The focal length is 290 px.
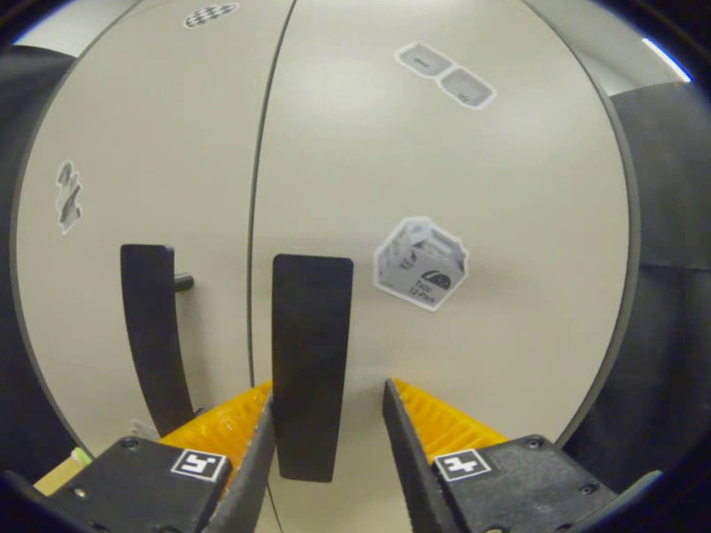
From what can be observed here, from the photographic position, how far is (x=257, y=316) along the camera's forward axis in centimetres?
13.7

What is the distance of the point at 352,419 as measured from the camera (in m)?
0.146

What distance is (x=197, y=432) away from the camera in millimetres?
80

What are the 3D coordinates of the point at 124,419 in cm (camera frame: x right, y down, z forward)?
(-18.4, 14.2, 14.1)

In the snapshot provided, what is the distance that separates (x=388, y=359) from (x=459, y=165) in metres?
0.120

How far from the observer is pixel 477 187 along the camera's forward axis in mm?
134

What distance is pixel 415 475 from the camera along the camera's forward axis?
2.64 inches

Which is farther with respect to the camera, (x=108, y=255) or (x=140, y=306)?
(x=108, y=255)

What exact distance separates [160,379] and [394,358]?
120 mm

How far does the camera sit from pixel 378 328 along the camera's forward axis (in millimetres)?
140

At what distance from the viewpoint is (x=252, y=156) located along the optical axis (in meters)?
0.127

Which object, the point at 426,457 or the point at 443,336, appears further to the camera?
the point at 443,336

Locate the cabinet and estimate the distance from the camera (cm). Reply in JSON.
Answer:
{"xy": [516, 241], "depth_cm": 13.8}

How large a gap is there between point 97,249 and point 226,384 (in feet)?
0.415

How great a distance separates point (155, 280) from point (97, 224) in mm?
87

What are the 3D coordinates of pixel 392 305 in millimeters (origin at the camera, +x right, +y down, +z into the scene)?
(18, 22, 139)

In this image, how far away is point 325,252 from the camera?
0.134 metres
